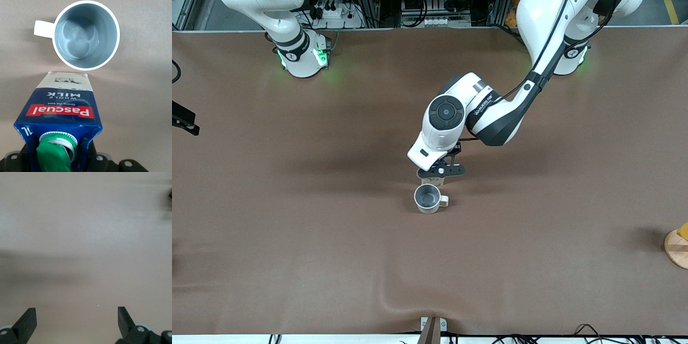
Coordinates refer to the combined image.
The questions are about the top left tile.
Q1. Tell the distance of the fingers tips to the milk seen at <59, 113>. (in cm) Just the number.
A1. 6.3

